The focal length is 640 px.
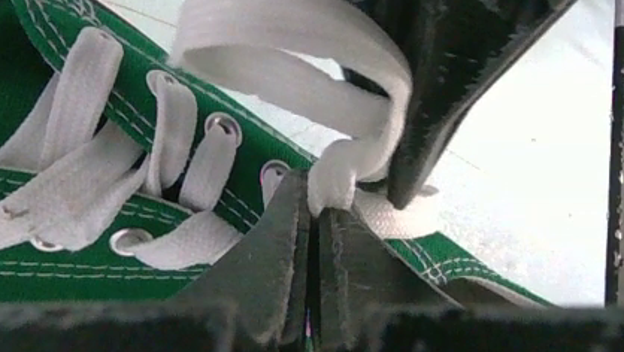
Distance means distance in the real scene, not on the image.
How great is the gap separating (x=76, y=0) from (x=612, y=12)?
34.1 cm

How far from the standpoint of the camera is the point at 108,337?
0.034 m

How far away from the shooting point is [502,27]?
0.087 meters

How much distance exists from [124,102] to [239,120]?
0.093 ft

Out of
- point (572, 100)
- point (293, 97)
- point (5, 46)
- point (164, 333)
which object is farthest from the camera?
point (572, 100)

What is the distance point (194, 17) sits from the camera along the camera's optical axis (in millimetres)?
100

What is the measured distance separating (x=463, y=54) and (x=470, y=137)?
0.655ft

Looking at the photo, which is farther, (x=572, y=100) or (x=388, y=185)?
(x=572, y=100)

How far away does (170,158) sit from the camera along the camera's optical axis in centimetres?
14.1

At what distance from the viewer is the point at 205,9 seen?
0.099 metres

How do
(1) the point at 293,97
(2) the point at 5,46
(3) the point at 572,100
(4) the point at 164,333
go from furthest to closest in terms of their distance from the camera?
(3) the point at 572,100, (2) the point at 5,46, (1) the point at 293,97, (4) the point at 164,333

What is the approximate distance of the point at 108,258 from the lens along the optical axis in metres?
0.148

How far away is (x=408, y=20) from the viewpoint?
0.325ft

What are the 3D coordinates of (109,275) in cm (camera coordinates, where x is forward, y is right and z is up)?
(15.1, -4.6, -2.2)

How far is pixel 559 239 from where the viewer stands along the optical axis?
0.321 m

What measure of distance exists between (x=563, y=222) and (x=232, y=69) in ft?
0.861

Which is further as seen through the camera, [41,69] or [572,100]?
[572,100]

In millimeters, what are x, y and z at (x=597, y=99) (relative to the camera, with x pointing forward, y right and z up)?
(361, 164, 44)

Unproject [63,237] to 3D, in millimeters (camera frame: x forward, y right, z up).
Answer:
(136, -52, -13)

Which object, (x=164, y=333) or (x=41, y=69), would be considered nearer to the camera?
(x=164, y=333)

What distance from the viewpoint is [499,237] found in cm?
29.4

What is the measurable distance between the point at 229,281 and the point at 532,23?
0.053m

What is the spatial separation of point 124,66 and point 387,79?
6.7 centimetres
